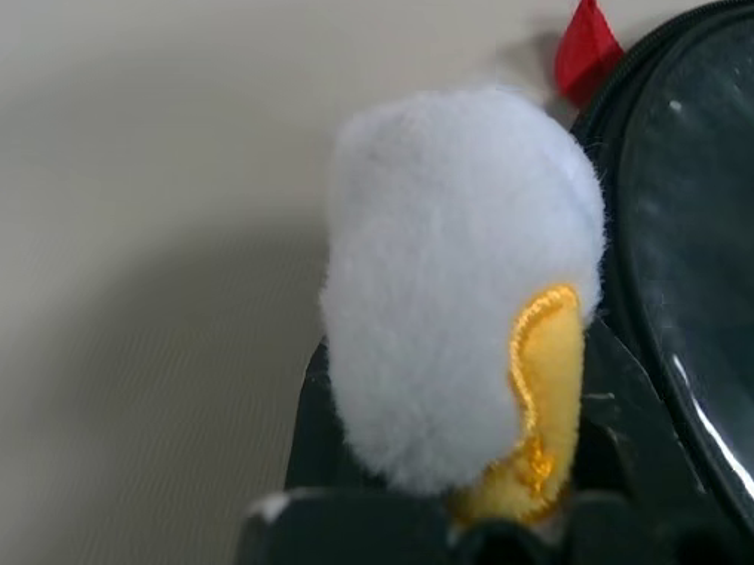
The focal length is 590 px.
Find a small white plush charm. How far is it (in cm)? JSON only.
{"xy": [462, 291], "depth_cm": 5.6}
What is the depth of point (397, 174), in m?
0.061
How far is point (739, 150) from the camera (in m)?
0.133
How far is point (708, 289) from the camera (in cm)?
11.7
